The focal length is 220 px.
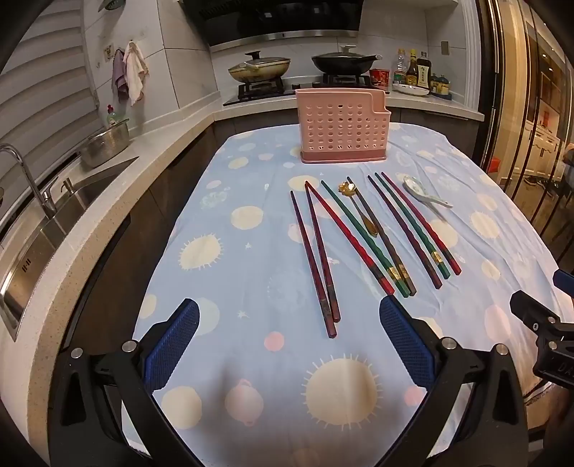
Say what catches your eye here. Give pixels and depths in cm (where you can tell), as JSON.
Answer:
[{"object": "sink", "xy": [57, 219]}, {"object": "white ceramic spoon", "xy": [423, 194], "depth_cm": 31.6}, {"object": "metal pot", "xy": [106, 144]}, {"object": "blue patterned tablecloth", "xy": [251, 259], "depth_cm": 26.2}, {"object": "pink perforated utensil holder", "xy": [341, 126], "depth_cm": 37.1}, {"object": "small gold spoon", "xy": [369, 226], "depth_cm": 27.6}]

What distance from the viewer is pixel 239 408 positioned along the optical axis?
14.0cm

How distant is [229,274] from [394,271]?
18.7 cm

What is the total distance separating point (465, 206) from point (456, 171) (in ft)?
0.452

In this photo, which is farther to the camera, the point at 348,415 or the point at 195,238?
the point at 195,238

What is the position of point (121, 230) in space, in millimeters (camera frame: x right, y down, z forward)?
(-312, -6, 330)

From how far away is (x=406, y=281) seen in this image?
0.209m

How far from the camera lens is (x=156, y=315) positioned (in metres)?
0.213

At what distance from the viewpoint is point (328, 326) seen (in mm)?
188

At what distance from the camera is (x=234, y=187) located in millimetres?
387

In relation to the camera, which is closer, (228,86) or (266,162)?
(266,162)

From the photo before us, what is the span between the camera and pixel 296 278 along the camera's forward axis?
0.235 m

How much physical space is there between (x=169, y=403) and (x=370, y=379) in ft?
0.605

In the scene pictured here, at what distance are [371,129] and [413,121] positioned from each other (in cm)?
62.3

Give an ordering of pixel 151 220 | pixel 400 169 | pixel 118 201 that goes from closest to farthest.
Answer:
pixel 118 201, pixel 400 169, pixel 151 220

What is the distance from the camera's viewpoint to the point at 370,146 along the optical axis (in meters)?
0.399

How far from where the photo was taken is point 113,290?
0.968 feet

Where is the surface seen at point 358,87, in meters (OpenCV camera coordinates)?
(0.337, -0.697, 0.850)
